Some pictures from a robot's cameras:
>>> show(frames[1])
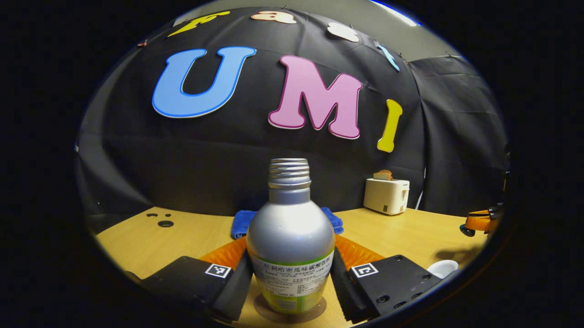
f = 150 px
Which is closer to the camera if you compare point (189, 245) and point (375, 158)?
Point (189, 245)
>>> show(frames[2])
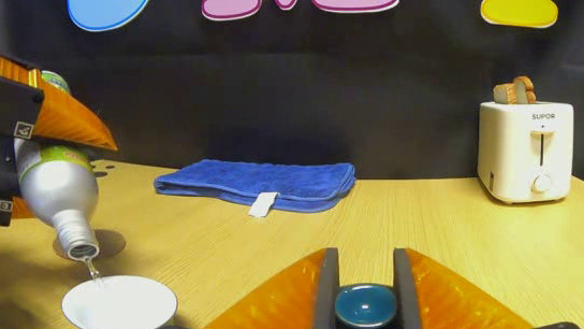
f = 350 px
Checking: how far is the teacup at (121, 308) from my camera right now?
191 mm
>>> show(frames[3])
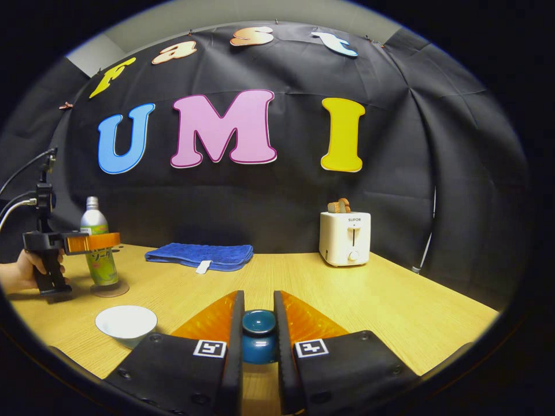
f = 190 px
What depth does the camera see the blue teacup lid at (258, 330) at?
87 mm
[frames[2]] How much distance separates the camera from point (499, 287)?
257 mm
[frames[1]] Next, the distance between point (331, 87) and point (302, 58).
163 mm
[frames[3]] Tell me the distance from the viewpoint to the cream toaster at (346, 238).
472 mm
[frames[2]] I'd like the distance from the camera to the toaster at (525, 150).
402 mm
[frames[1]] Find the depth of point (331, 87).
436 mm
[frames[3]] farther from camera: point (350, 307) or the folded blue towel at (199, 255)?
The folded blue towel at (199, 255)
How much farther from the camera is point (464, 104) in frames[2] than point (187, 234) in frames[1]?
329 mm
